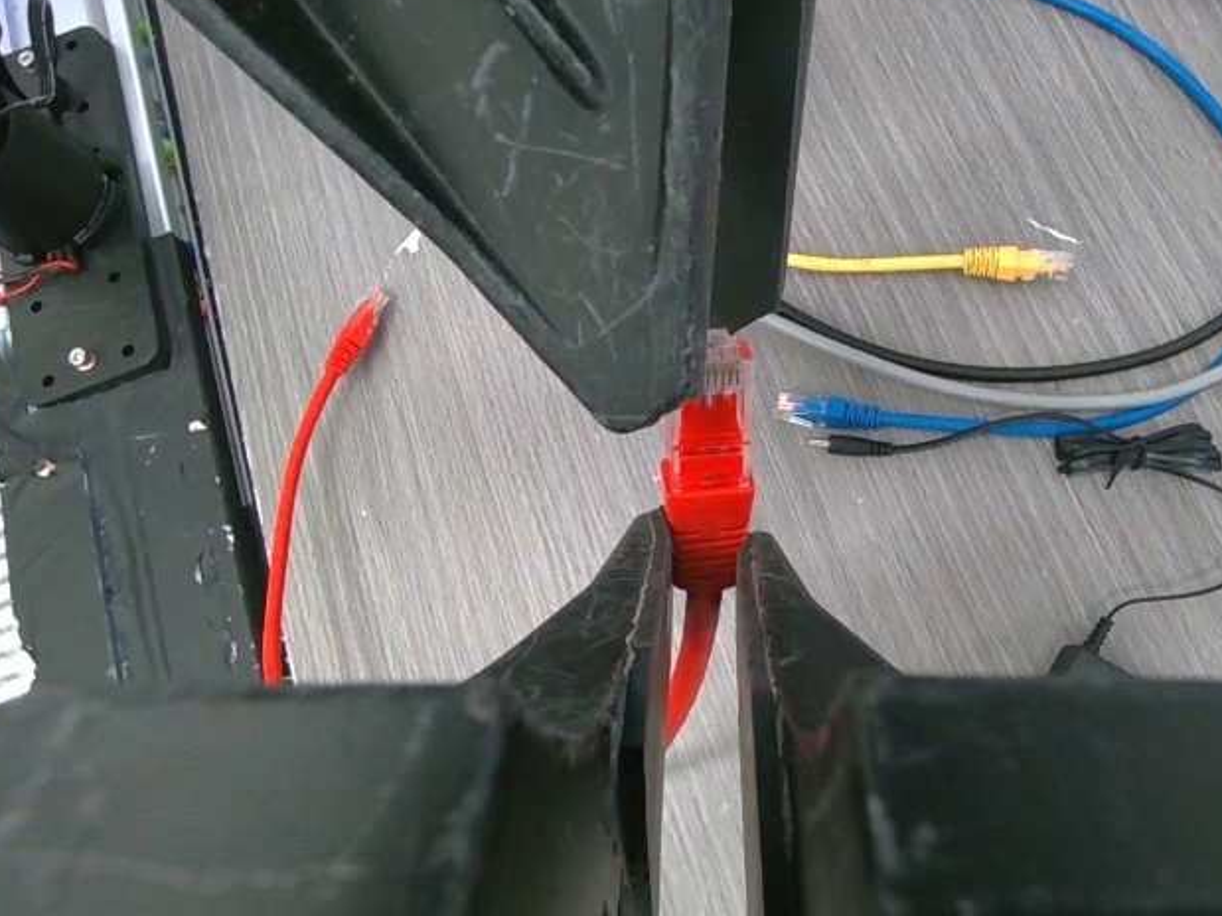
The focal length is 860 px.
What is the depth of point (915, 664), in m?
0.34
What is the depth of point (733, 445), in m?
0.13
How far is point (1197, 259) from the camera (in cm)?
36.3
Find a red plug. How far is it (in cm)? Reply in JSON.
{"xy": [705, 476], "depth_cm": 12.7}
